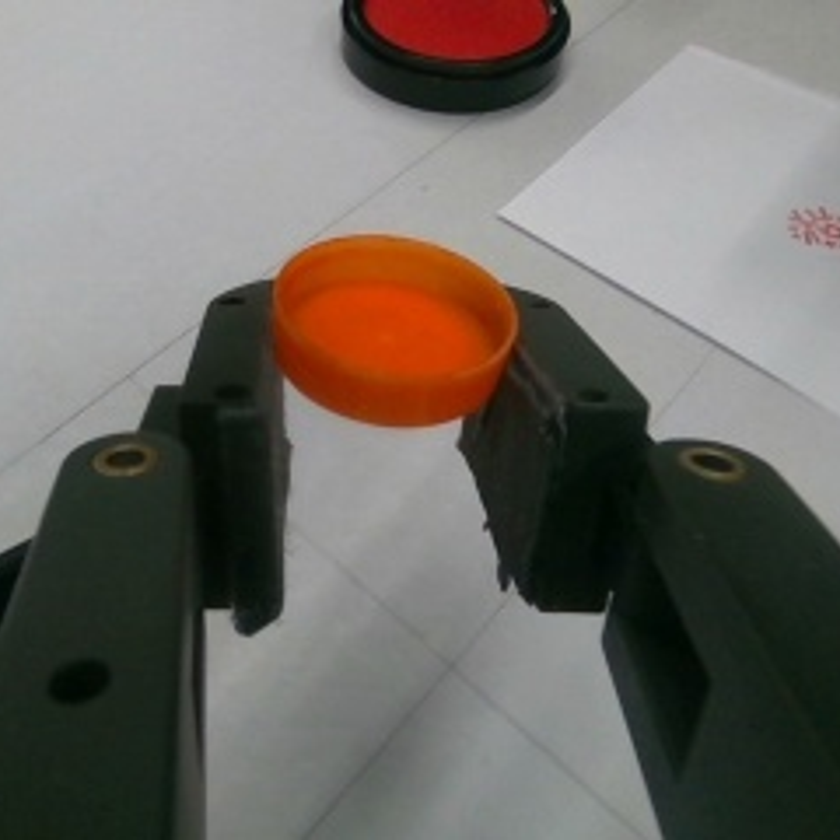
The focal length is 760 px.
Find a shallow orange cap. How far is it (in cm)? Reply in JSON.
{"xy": [393, 316], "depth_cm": 8.0}
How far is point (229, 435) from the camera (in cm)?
7.0
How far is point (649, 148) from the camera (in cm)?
21.3
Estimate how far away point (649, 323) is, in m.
0.180
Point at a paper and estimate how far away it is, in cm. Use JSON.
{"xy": [817, 232], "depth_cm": 19.6}
